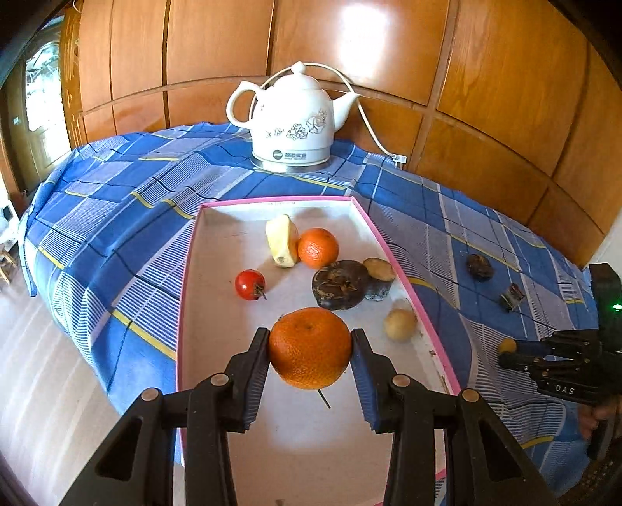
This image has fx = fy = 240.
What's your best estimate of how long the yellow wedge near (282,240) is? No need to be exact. Approximately 5 centimetres
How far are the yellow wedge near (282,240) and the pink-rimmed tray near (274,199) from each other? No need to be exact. Approximately 8 centimetres
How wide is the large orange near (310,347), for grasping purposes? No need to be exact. Approximately 4 centimetres
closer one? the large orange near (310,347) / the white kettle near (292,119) The large orange
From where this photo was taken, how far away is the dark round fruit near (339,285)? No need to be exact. Approximately 19 centimetres
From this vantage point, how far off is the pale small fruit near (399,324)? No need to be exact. Approximately 18 centimetres
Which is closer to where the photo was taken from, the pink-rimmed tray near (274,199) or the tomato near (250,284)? The tomato
